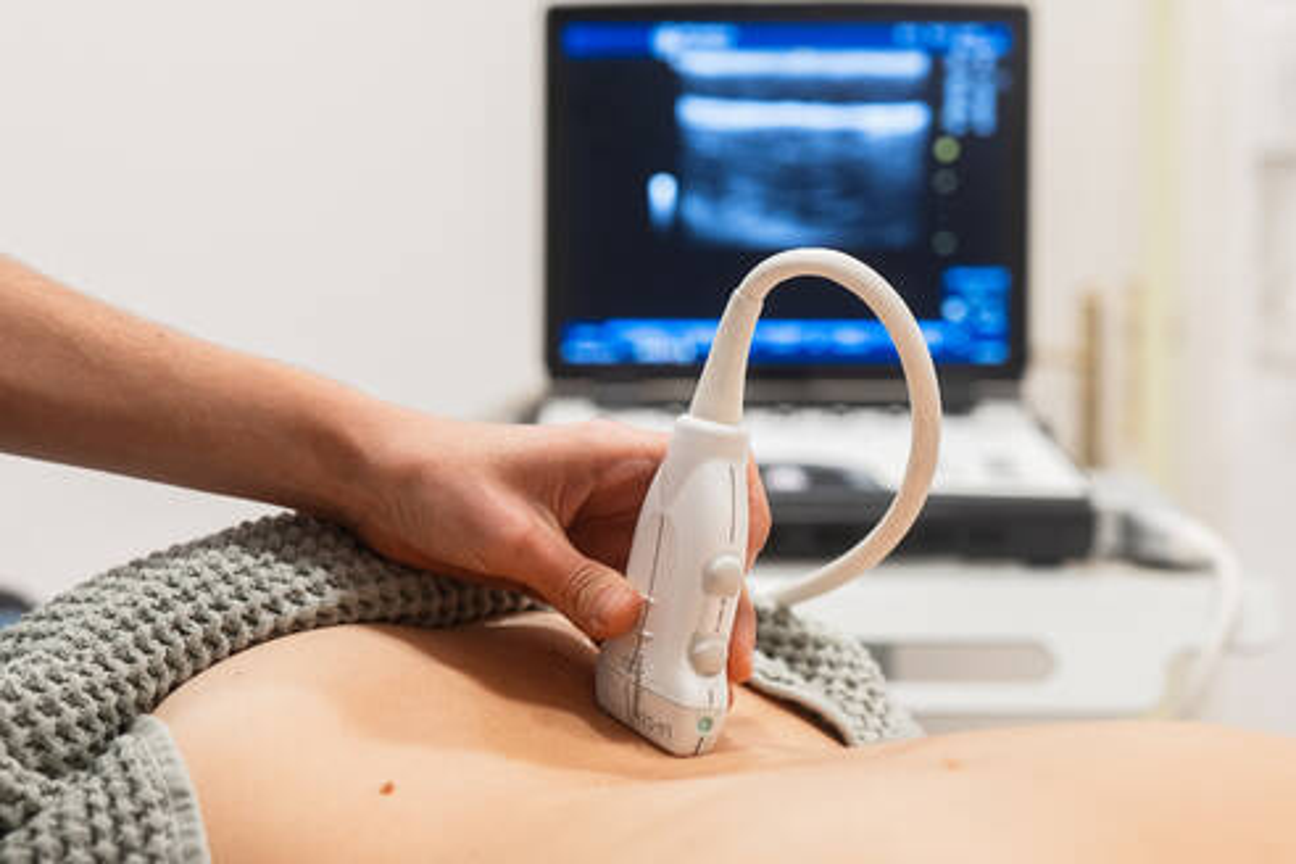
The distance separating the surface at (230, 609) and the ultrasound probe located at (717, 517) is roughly 17.4cm.
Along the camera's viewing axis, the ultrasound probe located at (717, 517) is 77.4cm out.
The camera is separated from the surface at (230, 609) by 76.4cm.
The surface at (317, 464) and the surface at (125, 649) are 12.8cm apart.
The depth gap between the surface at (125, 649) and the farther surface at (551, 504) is 11.4cm.
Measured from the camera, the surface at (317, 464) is 84.0cm away.
